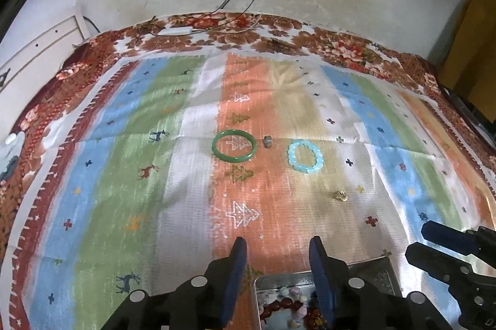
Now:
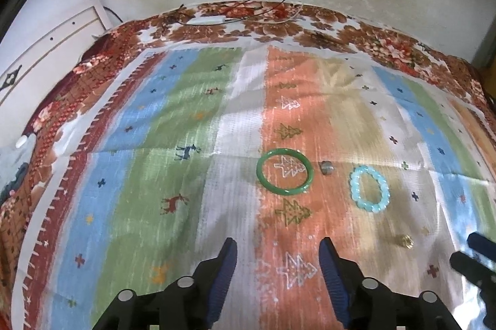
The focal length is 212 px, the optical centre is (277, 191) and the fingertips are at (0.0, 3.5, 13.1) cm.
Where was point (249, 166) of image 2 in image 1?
[206, 144]
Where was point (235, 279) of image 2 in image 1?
[192, 221]
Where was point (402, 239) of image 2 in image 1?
[336, 194]
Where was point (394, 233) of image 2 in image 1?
[328, 189]
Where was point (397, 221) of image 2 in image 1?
[332, 180]
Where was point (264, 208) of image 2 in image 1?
[217, 171]
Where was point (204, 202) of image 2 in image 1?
[170, 169]
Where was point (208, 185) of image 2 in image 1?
[174, 157]
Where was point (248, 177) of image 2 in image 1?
[205, 151]
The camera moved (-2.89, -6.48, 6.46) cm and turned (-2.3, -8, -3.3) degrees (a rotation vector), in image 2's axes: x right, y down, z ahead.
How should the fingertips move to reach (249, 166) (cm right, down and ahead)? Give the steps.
In image 1: (206, 144)
Lens distortion: too large to triangulate
Estimated depth ≈ 27.0 cm
Right of the camera = (x − centre x) × depth / focal length = (249 − 277) × 27.0 / 212 = -3.6 cm
Down from the camera = (y − centre y) × depth / focal length = (166 − 191) × 27.0 / 212 = -3.2 cm
From the fingertips = (right, down, depth) − fingertips = (-3.6, -3.2, 27.0) − (0.0, 3.5, 13.1) = (-3.6, -6.7, 13.9) cm
Is that point where the fingertips would close? no
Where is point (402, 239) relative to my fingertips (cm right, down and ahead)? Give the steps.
In image 1: (336, 194)
Lens distortion: too large to triangulate
Estimated depth ≈ 23.7 cm
Right of the camera ≈ 16.3 cm
Down from the camera ≈ 6.2 cm
From the fingertips = (right, down, depth) − fingertips = (16.3, 6.2, 23.7) − (0.0, 3.5, 13.1) = (16.3, 2.7, 10.6) cm
Is that point where the fingertips would close? no
